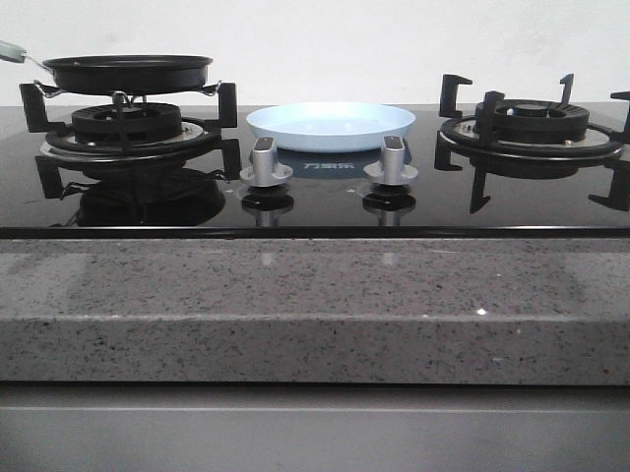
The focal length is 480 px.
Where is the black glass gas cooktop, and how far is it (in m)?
(328, 196), 0.849 m
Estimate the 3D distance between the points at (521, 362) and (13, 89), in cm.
86.8
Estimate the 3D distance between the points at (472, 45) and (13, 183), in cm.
80.6
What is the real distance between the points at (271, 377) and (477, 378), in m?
0.104
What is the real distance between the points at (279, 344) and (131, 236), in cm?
13.7
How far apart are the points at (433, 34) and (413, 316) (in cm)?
63.6
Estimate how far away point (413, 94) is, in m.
0.772
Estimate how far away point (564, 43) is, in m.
0.748
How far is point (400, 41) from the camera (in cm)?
74.9
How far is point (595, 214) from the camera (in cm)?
84.1
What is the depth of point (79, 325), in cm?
23.6
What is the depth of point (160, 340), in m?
0.239
